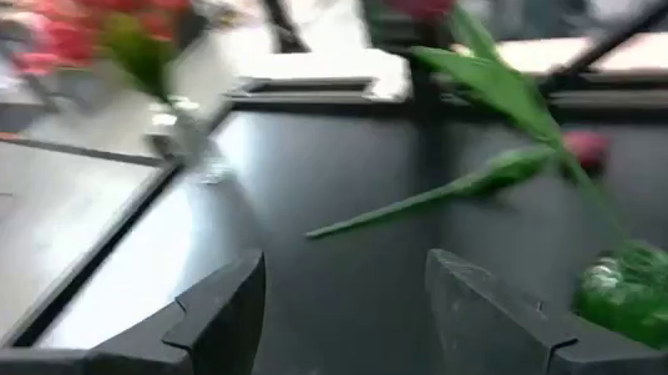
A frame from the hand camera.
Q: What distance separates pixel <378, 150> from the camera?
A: Approximately 0.568 m
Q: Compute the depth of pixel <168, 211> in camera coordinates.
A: Approximately 0.599 m
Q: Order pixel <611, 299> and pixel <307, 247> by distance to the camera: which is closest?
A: Pixel <611, 299>
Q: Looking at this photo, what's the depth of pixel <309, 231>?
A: Approximately 0.493 m
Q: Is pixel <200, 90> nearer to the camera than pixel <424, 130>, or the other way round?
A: Pixel <424, 130>
